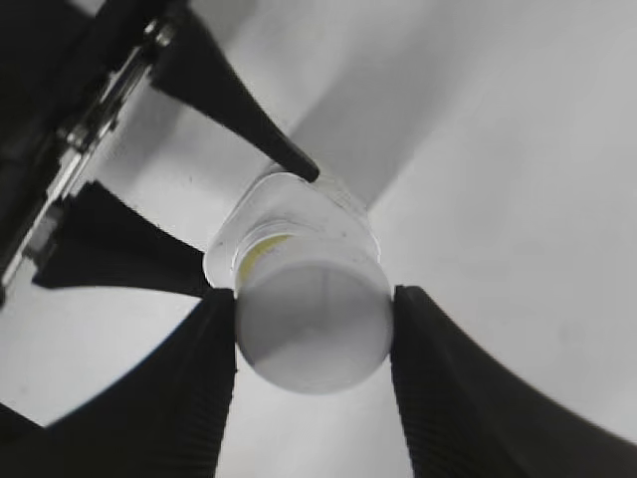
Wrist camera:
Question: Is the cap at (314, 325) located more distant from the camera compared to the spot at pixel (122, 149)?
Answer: nope

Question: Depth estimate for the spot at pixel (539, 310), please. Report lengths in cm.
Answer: 28 centimetres

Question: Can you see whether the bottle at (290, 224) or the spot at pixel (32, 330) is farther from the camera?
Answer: the spot at pixel (32, 330)

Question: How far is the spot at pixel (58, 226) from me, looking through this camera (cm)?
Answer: 17 centimetres

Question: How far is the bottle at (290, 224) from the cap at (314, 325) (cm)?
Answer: 5 centimetres

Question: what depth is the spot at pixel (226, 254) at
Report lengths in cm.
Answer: 18 centimetres

